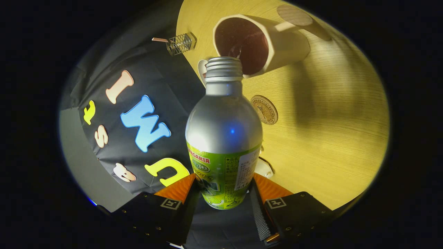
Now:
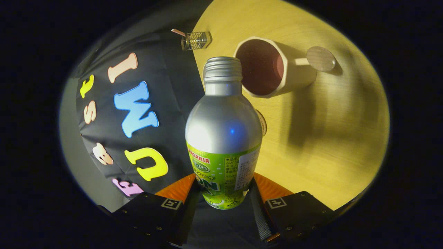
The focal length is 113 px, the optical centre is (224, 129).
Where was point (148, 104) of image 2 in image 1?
[156, 116]
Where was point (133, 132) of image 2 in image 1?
[148, 146]
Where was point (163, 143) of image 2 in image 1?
[179, 151]
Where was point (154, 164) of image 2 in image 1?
[175, 172]
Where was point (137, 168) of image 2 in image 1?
[160, 180]
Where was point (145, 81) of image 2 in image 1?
[146, 95]
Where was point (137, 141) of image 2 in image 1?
[155, 154]
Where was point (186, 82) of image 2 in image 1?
[186, 86]
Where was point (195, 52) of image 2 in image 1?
[185, 54]
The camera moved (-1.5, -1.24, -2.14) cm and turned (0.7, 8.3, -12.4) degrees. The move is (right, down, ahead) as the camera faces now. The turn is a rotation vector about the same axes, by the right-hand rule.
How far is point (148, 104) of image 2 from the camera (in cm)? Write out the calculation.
In image 1: (156, 116)
Lens distortion: too large to triangulate
Depth ≈ 56.4 cm
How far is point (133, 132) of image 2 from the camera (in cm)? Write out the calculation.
In image 1: (148, 146)
Lens distortion: too large to triangulate
Depth ≈ 56.1 cm
